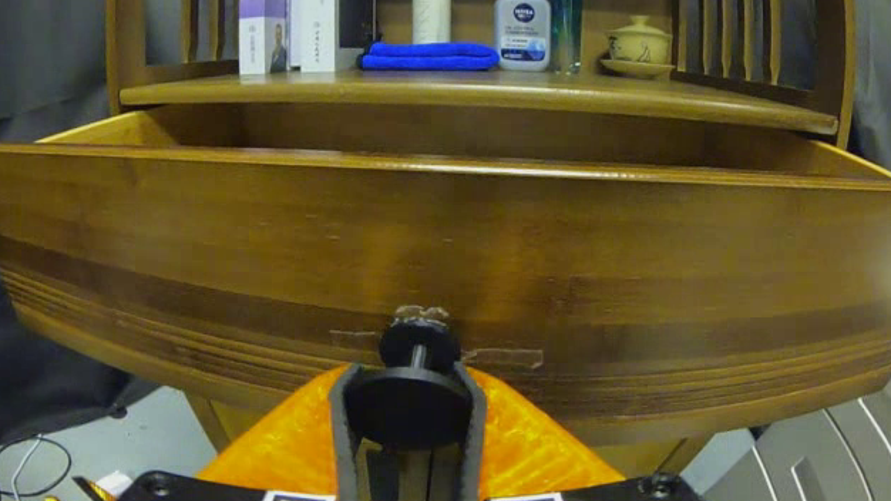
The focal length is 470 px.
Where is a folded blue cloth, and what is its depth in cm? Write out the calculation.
Position in the image: (430, 59)
Edges: (362, 56), (497, 56)
Span in the image = 497 - 362 = 135 px
Real span ≈ 13.3 cm
Distance = focal length × real span / span in the image = 470 × 13.3 / 135 = 46.3 cm
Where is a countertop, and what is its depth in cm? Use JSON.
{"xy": [480, 88], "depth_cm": 26.9}
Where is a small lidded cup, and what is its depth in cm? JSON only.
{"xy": [639, 41], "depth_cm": 46.2}
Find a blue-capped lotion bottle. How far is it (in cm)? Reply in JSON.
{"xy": [521, 23], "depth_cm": 46.5}
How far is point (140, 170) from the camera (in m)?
0.155
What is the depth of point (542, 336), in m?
0.159
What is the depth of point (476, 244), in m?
0.150
